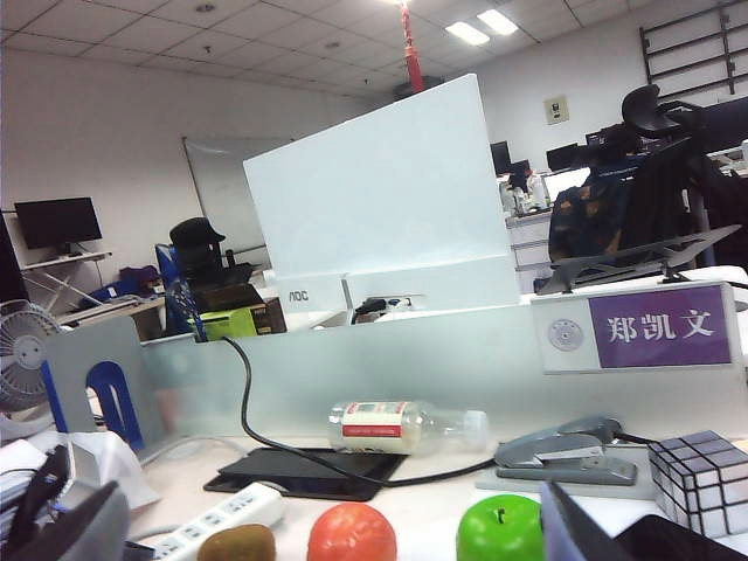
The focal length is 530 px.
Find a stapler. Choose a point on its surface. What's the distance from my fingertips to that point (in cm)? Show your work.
Where the fingertips would meet: at (331, 485), depth ≈ 9.6 cm
Stapler: at (567, 452), depth ≈ 52.7 cm
Forward = object depth - fingertip depth = 52.7 - 9.6 = 43.1 cm
Right of the fingertips ≈ 19.3 cm
Down from the fingertips ≈ 13.5 cm
Total distance = √(forward² + right² + down²) = √(43.1² + 19.3² + 13.5²) = 49.1 cm
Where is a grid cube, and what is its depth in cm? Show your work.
Position in the image: (699, 472)
Edges: (698, 434), (698, 531)
Apparent span = 531 - 434 = 97 px
Physical span ≈ 7.8 cm
Depth = focal length · physical span / apparent span = 530 · 7.8 / 97 = 42.6 cm
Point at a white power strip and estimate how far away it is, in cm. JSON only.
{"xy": [258, 503], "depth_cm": 56.8}
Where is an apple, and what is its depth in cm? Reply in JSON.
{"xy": [499, 528], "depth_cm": 37.5}
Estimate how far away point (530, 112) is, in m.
6.228
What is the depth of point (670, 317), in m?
0.529
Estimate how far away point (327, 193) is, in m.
0.916
